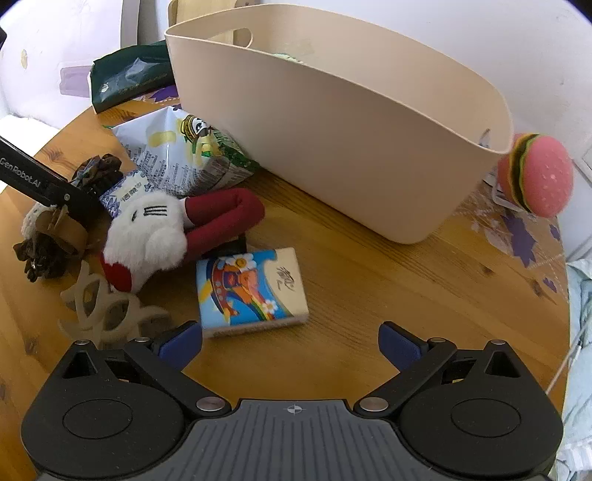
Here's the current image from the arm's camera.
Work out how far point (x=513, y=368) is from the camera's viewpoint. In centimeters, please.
approximately 6.3 cm

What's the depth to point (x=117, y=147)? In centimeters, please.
approximately 24.2 cm

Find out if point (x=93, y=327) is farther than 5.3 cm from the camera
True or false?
true

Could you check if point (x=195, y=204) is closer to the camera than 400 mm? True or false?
true

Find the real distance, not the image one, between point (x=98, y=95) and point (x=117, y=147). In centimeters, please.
approximately 12.2 cm

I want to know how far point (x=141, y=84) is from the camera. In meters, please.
approximately 0.280 m

